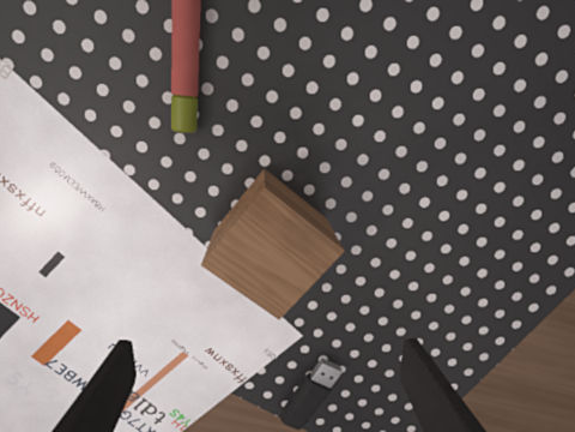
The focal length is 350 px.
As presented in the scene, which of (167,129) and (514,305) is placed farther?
(514,305)

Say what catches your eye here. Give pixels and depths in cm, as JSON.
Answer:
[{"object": "cube", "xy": [272, 246], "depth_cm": 12.5}, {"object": "USB stick", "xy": [310, 394], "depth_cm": 18.3}]

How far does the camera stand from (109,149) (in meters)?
0.147

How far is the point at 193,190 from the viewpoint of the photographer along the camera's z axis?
15.5 centimetres

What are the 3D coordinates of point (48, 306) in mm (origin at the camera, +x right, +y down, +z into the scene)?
(-121, 46, 168)

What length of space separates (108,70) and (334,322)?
6.19 inches

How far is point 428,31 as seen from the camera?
0.466 feet

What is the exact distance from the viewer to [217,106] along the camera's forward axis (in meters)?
0.145

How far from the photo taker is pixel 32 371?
17.9 cm

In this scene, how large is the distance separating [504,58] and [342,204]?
8.8 cm

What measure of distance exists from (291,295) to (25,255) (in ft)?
0.428

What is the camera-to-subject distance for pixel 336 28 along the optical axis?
139mm

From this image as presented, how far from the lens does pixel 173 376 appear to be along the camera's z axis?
185 millimetres

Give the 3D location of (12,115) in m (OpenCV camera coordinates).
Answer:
(-0.117, -0.042, 0.140)

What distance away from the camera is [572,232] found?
0.571 feet

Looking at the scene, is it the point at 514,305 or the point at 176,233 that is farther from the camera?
the point at 514,305

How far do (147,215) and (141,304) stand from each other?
0.048 meters

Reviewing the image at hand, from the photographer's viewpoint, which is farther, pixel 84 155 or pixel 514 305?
pixel 514 305
